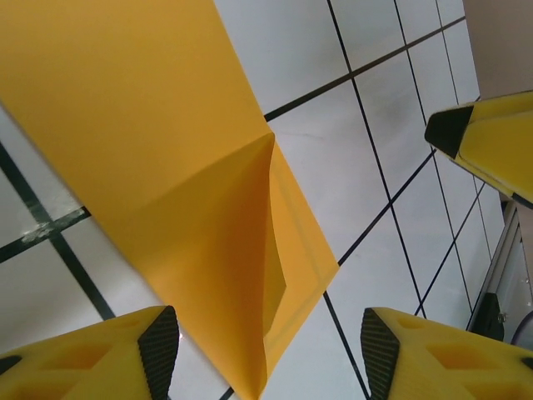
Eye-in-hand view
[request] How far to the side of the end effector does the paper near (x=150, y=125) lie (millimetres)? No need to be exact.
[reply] left: 46 millimetres
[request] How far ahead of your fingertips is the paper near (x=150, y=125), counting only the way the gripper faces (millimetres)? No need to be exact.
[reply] 58 millimetres
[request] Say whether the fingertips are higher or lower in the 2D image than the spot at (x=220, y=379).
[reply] higher
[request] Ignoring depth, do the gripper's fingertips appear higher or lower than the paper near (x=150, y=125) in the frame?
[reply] lower
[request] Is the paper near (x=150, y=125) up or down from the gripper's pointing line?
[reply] up
